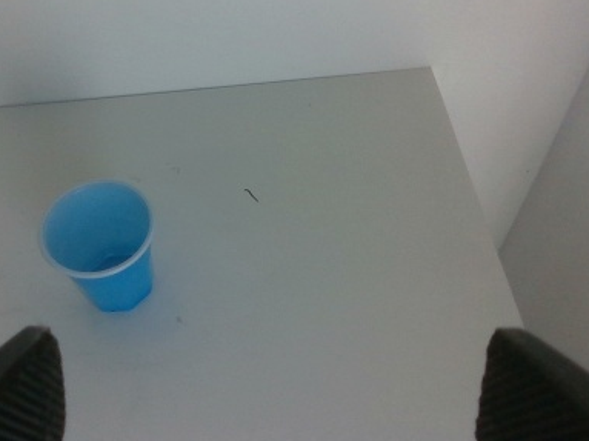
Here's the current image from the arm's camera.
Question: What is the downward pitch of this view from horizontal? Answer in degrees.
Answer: 57

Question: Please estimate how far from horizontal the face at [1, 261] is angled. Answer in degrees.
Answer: 0

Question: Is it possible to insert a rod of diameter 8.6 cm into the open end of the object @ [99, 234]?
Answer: No

